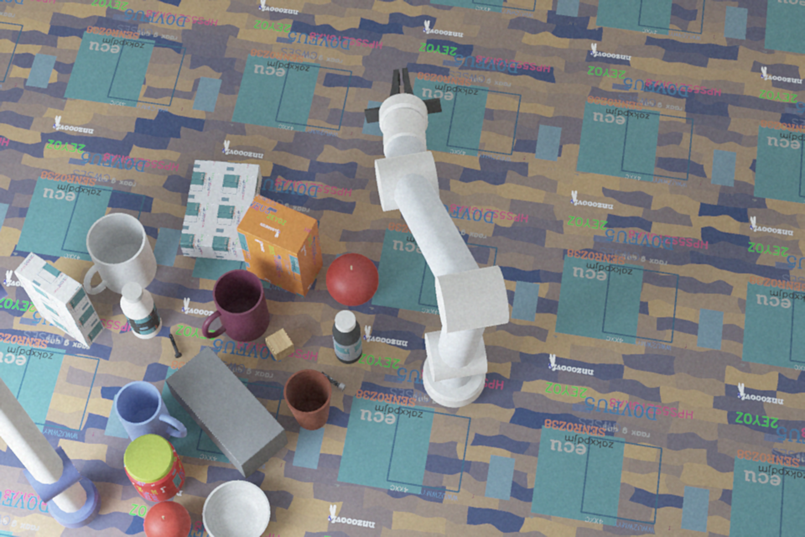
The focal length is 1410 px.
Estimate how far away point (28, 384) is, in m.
2.183
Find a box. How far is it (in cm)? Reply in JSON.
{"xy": [59, 299], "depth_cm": 205.8}
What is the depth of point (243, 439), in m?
2.072
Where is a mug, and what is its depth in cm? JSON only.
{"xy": [119, 247], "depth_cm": 227.7}
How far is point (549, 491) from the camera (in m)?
2.106
